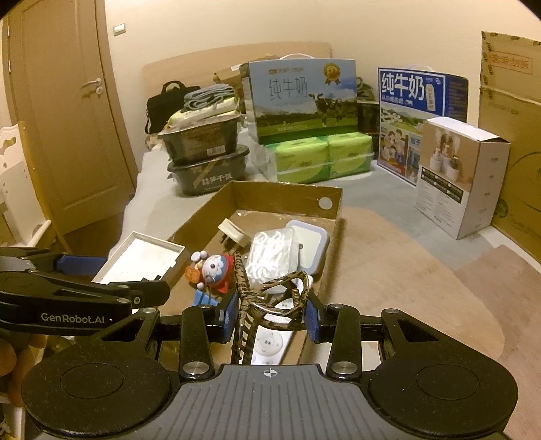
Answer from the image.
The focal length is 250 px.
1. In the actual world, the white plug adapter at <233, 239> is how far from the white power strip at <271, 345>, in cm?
17.7 cm
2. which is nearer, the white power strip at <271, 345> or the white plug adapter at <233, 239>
the white power strip
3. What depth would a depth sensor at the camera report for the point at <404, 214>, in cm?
43.4 cm
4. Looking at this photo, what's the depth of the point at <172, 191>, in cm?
63.8 cm
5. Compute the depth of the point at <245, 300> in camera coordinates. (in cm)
12.7 cm
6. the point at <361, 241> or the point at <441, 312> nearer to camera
the point at <441, 312>
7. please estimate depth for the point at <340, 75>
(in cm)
50.5 cm
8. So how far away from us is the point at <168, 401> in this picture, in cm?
4.4 cm
